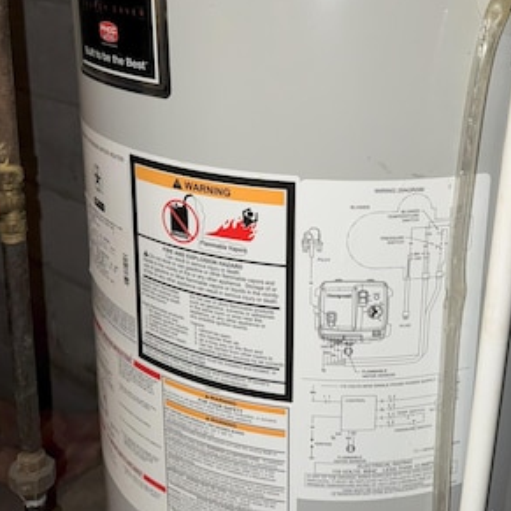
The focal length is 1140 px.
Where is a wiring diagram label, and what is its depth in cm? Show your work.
Position in the image: (374, 334)
Edges: (357, 499), (392, 183)
Apparent size = sqrt((392 - 357)^2 + (499 - 183)^2) = 318 px
True size ≈ 28.1 cm
Depth = focal length * true size / apparent size = 1140 * 28.1 / 318 = 100.7 cm
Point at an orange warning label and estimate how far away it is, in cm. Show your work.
Position in the image: (215, 276)
Edges: (188, 167), (243, 392)
Apparent size = sqrt((243 - 188)^2 + (392 - 167)^2) = 232 px
True size ≈ 20.8 cm
Depth = focal length * true size / apparent size = 1140 * 20.8 / 232 = 102.2 cm
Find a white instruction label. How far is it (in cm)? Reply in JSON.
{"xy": [267, 341], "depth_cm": 101.5}
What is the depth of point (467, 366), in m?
1.041
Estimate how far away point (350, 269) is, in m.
0.987
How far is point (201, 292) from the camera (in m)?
1.034
